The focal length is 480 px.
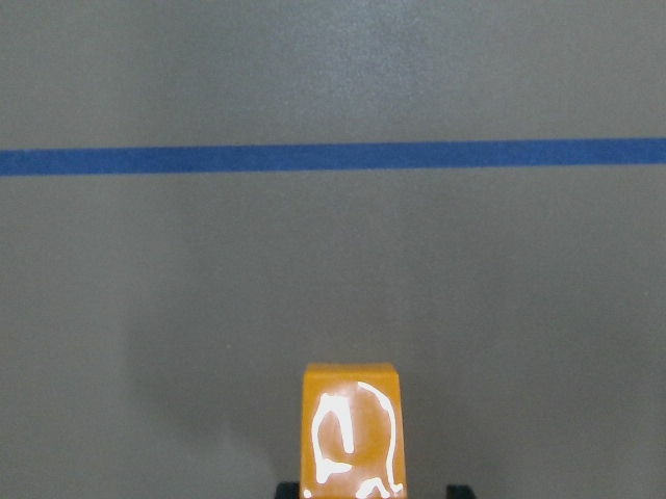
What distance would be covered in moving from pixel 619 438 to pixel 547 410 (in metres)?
0.027

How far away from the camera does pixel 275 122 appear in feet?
0.595

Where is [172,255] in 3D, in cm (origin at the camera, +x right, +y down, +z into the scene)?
(-6.0, 0.3, 17.9)

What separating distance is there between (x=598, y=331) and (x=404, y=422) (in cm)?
7.8

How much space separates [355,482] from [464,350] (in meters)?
0.064

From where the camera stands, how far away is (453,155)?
18.0 cm

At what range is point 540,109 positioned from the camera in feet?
0.592

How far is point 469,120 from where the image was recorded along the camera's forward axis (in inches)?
7.11

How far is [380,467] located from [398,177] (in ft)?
0.326

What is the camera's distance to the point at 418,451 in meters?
0.173

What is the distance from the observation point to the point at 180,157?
0.181 metres

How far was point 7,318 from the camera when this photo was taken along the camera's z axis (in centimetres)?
17.8

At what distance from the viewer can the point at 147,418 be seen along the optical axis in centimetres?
17.5

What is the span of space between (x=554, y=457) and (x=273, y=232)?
0.130m

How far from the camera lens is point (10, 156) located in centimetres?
18.2

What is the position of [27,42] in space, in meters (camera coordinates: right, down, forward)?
(-0.119, -0.080, 0.185)

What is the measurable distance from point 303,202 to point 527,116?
0.294 feet

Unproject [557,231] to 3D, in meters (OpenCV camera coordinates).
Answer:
(0.082, -0.006, 0.177)
